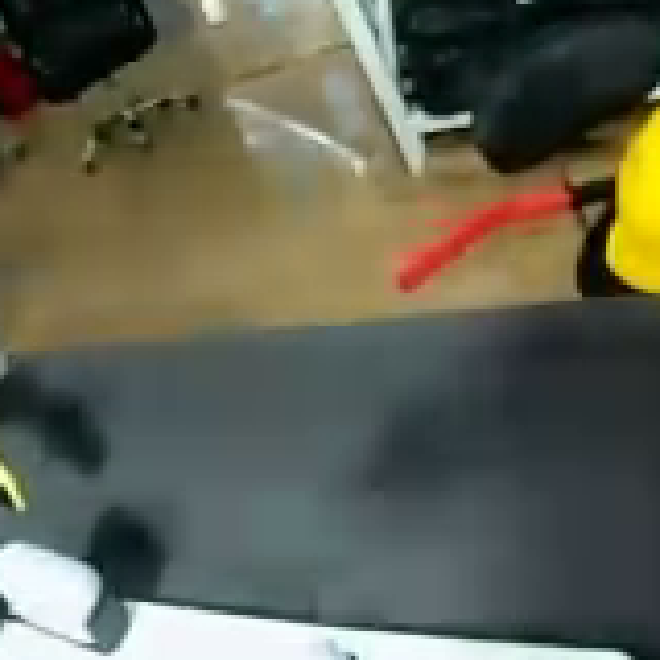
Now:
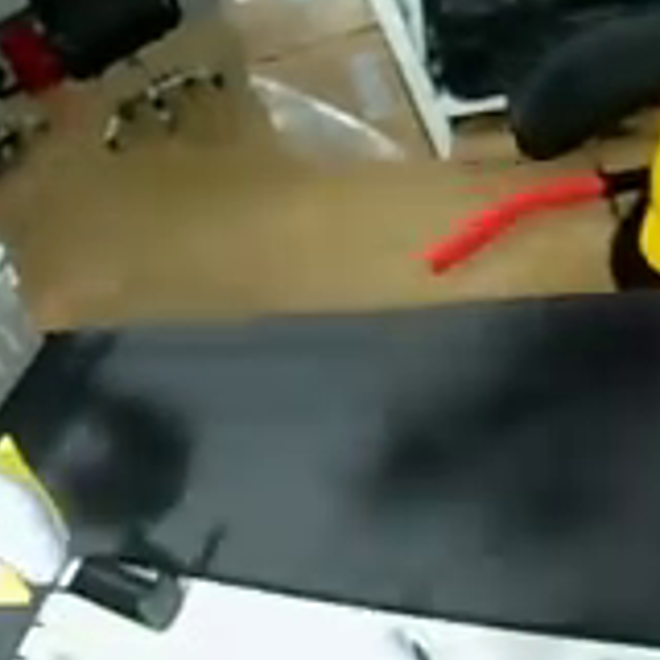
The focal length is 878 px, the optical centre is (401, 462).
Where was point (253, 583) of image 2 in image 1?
[199, 604]
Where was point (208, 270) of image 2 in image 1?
[182, 293]
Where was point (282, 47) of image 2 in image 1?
[255, 67]
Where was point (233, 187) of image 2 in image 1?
[206, 208]
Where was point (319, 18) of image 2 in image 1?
[291, 37]
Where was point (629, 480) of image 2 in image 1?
[568, 487]
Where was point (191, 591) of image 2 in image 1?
[137, 614]
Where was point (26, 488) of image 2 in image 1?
moved
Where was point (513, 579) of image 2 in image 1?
[453, 588]
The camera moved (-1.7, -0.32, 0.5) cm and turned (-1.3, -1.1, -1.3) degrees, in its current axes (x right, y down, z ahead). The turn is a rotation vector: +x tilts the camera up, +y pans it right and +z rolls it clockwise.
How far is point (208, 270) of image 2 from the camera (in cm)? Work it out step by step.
In image 1: (182, 293)
Lens distortion: too large to triangulate
Depth ~ 215.5 cm
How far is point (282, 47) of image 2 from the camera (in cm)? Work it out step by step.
In image 1: (255, 67)
Lens distortion: too large to triangulate
Depth ~ 198.1 cm
